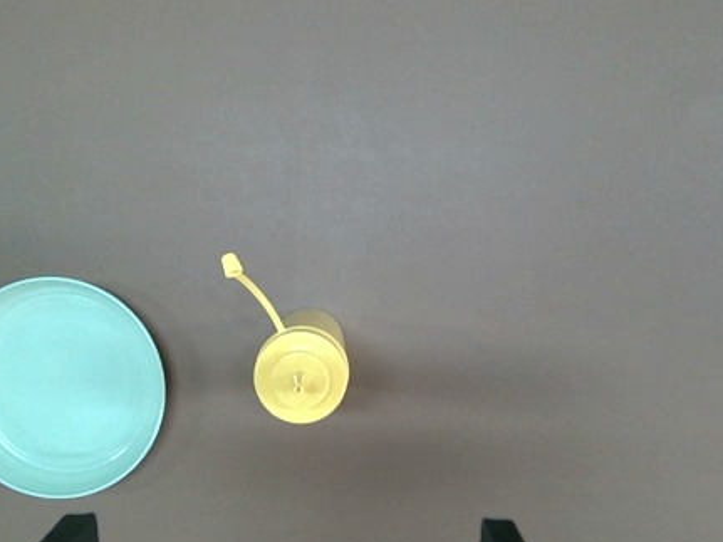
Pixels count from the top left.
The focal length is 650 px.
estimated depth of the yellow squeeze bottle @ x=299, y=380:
41cm
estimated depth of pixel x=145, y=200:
58cm
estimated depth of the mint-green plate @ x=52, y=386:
57cm
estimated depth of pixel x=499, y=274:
58cm
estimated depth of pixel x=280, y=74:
57cm
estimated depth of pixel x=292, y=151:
58cm
